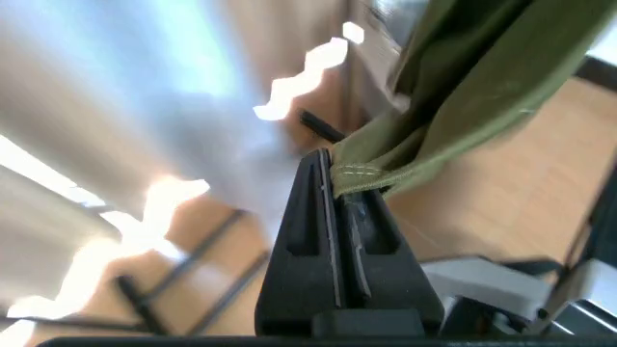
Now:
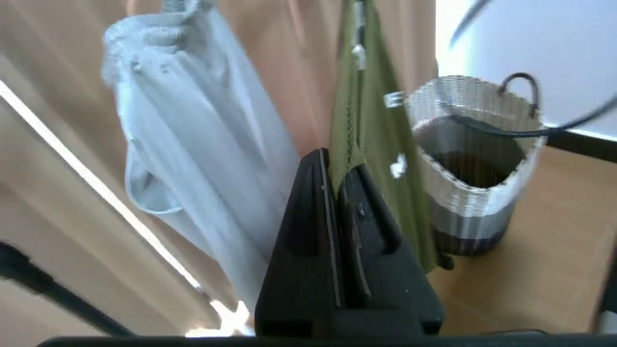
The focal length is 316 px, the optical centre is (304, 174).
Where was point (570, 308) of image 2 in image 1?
[501, 224]
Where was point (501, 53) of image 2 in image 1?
out of view
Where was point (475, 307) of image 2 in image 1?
[411, 222]
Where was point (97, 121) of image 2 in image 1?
out of view
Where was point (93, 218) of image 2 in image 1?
out of view
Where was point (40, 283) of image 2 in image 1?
out of view
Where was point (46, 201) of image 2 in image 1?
out of view
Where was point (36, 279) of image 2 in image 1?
out of view
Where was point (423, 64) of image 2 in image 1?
out of view
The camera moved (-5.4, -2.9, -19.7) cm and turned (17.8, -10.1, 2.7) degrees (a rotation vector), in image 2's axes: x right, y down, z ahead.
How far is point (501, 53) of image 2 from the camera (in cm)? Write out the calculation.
In image 1: out of view, so can't triangulate
Depth ≈ 124.2 cm
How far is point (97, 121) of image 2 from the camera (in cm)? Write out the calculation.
In image 1: out of view, so can't triangulate
Depth ≈ 60.8 cm
